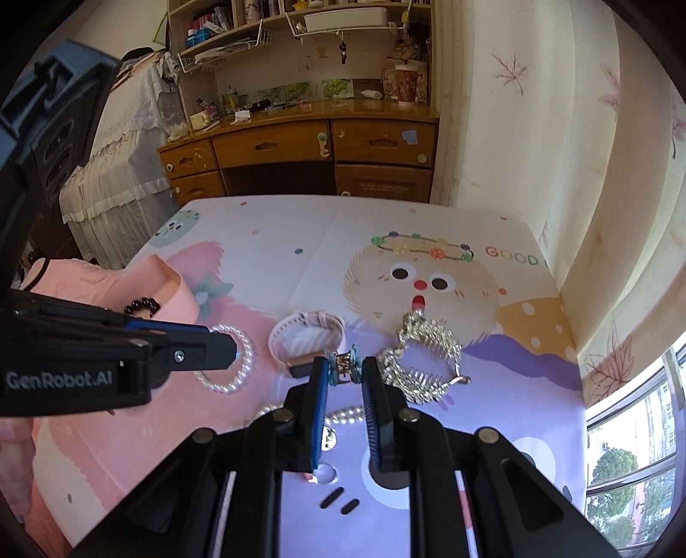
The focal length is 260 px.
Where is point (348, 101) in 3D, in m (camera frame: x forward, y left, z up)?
(0.896, -0.020, 0.830)

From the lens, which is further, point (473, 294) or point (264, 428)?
point (473, 294)

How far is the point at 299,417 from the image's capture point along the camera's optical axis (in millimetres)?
79

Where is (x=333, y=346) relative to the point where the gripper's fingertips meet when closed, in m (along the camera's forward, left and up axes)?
(0.102, 0.011, -0.009)

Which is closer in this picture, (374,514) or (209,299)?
(374,514)

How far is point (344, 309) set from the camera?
259 mm

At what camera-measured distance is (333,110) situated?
0.725m

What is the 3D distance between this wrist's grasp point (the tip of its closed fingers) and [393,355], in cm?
9.2

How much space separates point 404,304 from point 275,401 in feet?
0.497

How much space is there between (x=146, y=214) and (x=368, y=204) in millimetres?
1240

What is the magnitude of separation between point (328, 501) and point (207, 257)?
331 millimetres

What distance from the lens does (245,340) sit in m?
0.238

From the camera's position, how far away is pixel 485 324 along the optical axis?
0.764 ft

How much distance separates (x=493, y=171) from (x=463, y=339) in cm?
28.4

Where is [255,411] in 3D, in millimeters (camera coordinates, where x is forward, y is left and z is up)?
(194, 73, -96)

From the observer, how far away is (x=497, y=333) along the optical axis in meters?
0.224

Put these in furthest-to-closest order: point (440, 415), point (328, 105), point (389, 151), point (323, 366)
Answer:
point (328, 105)
point (389, 151)
point (440, 415)
point (323, 366)

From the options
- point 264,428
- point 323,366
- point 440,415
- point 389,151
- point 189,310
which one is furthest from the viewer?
point 389,151

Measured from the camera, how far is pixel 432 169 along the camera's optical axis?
0.759 metres

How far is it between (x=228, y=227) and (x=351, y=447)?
36.1cm

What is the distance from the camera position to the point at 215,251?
0.343 meters

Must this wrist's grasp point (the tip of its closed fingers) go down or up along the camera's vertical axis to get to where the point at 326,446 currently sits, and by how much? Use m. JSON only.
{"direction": "down", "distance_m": 0.076}

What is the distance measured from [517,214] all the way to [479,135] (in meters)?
0.142

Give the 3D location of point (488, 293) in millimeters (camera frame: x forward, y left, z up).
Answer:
(258, -159, 3)

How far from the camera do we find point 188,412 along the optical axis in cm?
19.1

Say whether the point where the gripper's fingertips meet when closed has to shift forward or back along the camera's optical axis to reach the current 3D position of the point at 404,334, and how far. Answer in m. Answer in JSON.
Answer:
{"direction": "forward", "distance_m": 0.090}

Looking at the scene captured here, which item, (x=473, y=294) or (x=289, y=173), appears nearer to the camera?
(x=473, y=294)
